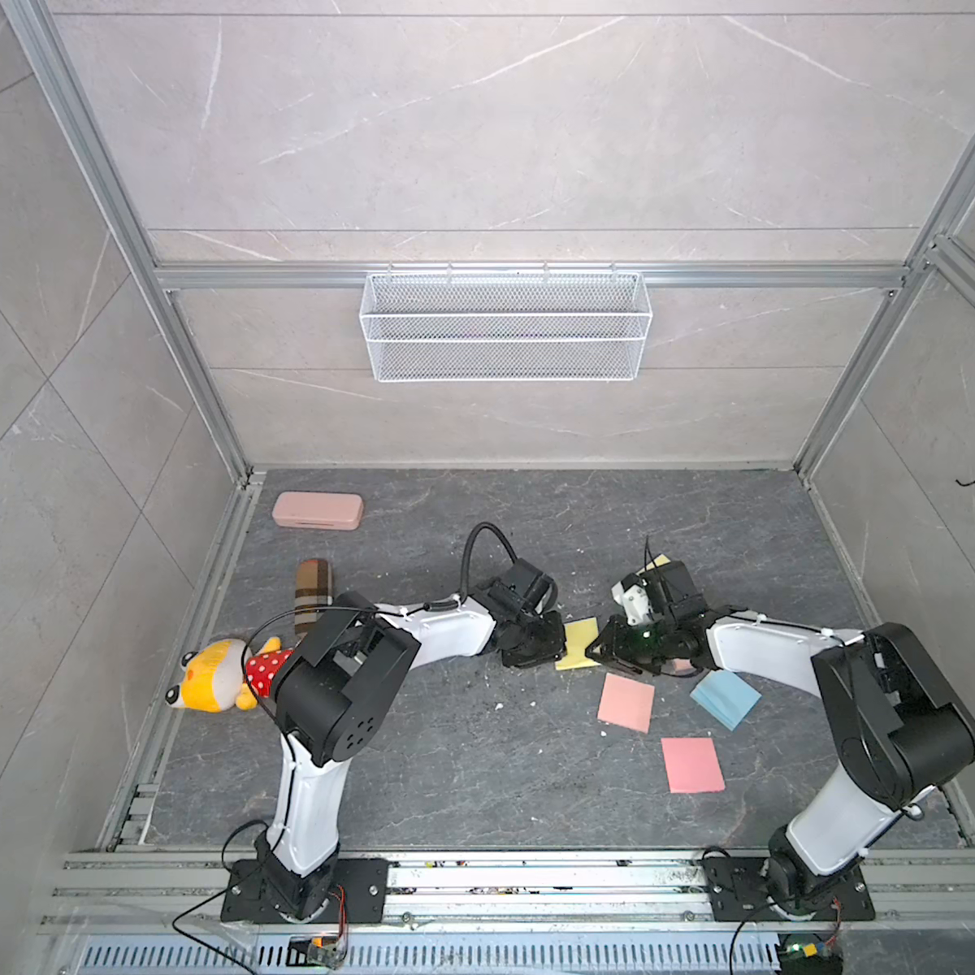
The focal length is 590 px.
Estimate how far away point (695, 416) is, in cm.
118.0
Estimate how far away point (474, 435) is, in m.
1.208
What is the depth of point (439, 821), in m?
0.808
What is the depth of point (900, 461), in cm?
101.2
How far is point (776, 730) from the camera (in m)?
0.888
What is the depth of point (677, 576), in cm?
77.8
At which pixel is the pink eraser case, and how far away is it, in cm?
(341, 511), 113.2 cm
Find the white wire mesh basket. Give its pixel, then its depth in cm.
(561, 336), 89.8 cm
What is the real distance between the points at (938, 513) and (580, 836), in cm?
74.2
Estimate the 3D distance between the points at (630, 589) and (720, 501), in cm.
39.9
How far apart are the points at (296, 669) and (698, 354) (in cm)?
87.2
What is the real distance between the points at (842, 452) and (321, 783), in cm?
114.0
